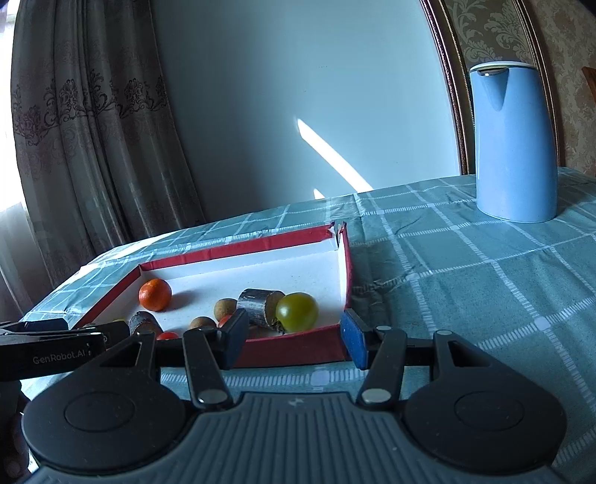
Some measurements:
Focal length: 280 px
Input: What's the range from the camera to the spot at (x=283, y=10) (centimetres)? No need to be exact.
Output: 83cm.
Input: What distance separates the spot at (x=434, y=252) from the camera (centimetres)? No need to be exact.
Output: 29cm.
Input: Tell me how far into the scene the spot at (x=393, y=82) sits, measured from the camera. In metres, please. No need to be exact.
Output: 0.82m.
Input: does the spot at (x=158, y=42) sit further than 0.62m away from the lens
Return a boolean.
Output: True
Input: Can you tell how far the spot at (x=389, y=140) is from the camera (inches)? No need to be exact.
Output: 37in.
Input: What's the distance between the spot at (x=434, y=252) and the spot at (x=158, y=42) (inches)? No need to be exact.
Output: 63in.
